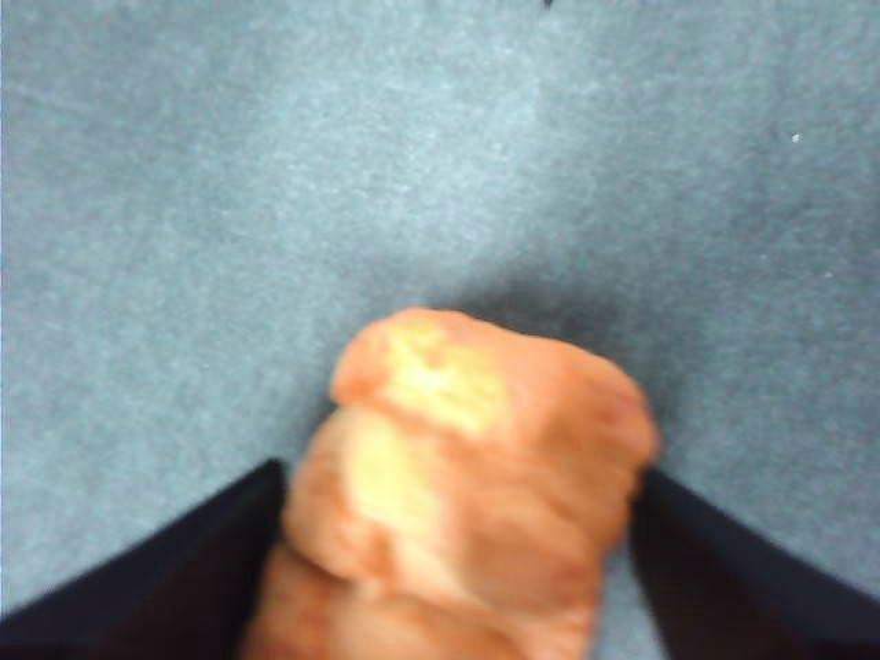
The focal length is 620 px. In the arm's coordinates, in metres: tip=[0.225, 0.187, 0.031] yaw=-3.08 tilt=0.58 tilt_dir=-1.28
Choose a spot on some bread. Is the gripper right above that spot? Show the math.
Bread: at (468, 414)
Where the gripper would land: (455, 476)
Offset right in the picture ≈ 0.005 m
Offset up in the picture ≈ 0.012 m
Picture right, in the arm's axes = (cos(yaw), sin(yaw)) = (cos(-3.08), sin(-3.08)) = (-0.998, -0.062)
Picture up, in the arm's axes = (-sin(yaw), cos(yaw)) = (0.062, -0.998)
Move = offset right · picture right + offset up · picture up = 0.005 · (-0.998, -0.062) + 0.012 · (0.062, -0.998) = (-0.004, -0.012) m
Goal = tip + move = (0.225, 0.187) + (-0.004, -0.012) = (0.221, 0.175) m
Length of the move = √((-0.004)² + (-0.012)²) = 0.013 m
Lined up (within 0.02 m)? 0.013 < 0.02, so yes
